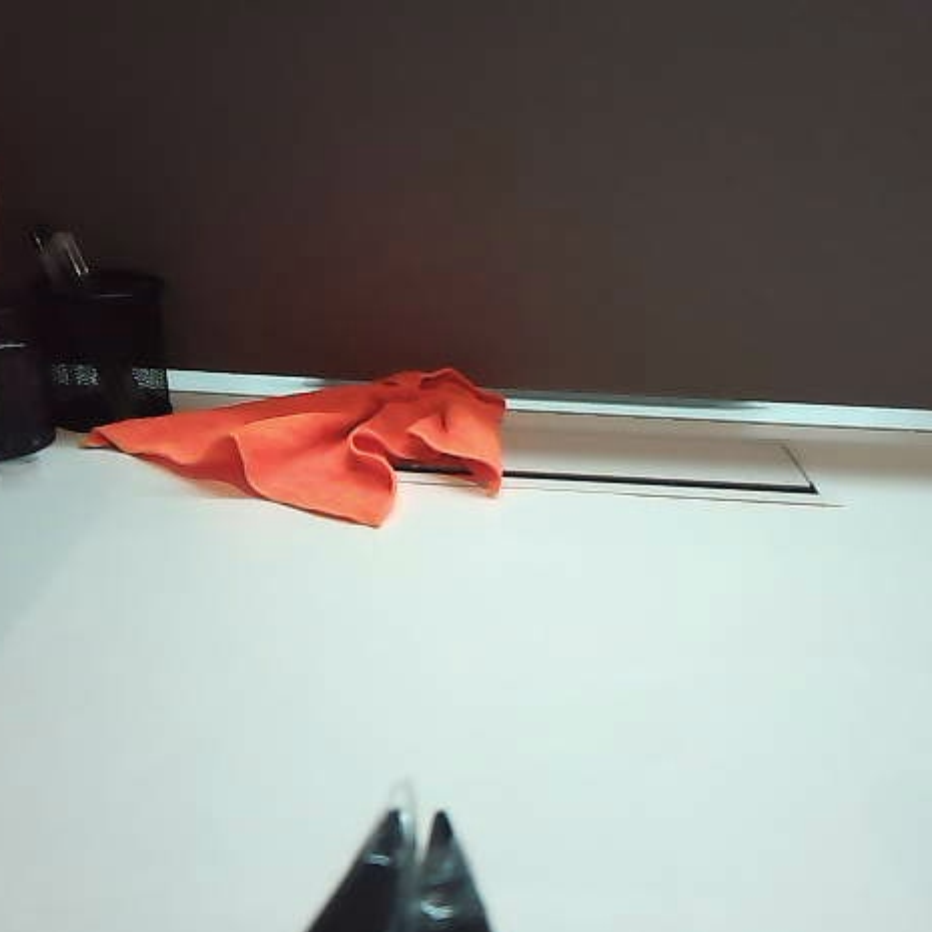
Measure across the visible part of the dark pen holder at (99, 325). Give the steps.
Physical size ≈ 11.0 cm
Edges: (97, 271), (109, 421)
Size in pixels = √((109 - 97)² + (421 - 271)²) = 150 px
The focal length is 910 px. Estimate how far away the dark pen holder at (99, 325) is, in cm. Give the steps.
Depth = focal length × physical size / size in pixels = 910 × 11.0 / 150 = 66.7 cm
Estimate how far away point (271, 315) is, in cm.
69.8
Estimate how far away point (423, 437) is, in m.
0.61
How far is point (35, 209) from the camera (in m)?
0.67
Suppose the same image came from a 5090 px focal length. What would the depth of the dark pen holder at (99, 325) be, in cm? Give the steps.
Depth = focal length × physical size / size in pixels = 5090 × 11.0 / 150 = 373.3 cm
